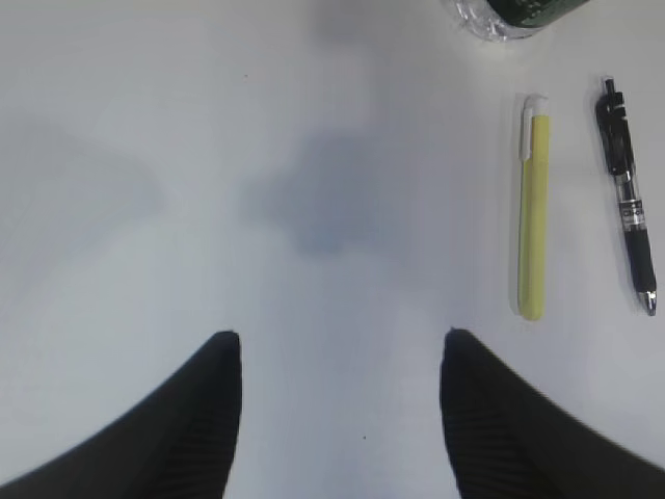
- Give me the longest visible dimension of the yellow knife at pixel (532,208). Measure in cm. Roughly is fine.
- 13 centimeters
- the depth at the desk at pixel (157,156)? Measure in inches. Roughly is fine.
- 10 inches
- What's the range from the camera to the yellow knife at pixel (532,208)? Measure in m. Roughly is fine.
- 0.30 meters
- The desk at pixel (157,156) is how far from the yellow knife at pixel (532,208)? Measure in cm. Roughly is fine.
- 21 centimeters
